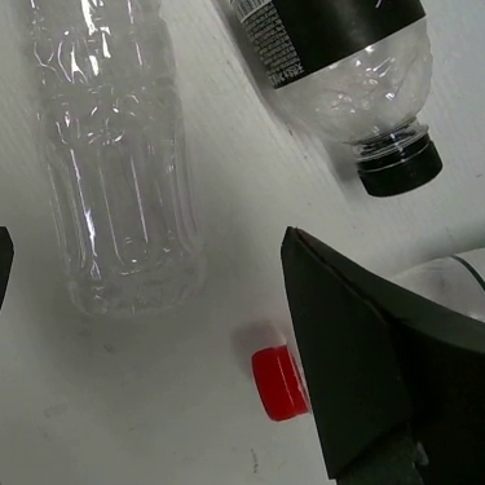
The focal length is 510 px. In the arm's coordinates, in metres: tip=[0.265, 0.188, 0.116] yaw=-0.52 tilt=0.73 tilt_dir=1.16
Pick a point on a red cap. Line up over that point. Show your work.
Red cap: at (277, 375)
Spot straight below the gripper: (175, 181)
Error right in the picture ≈ 0.050 m
Error up in the picture ≈ -0.081 m
Picture right, in the arm's axes = (cos(yaw), sin(yaw)) = (cos(-0.52), sin(-0.52)) = (0.868, -0.497)
Picture up, in the arm's axes = (-sin(yaw), cos(yaw)) = (0.497, 0.868)
Move = error right × picture right + error up × picture up = 0.050 × (0.868, -0.497) + (-0.081) × (0.497, 0.868) = (0.003, -0.095) m
Goal = tip + move = (0.265, 0.188) + (0.003, -0.095) = (0.268, 0.093) m
Length of the move = √(0.003² + (-0.095)²) = 0.095 m
Lined up before the move (within 0.02 m)? 0.095 ≥ 0.02, so no
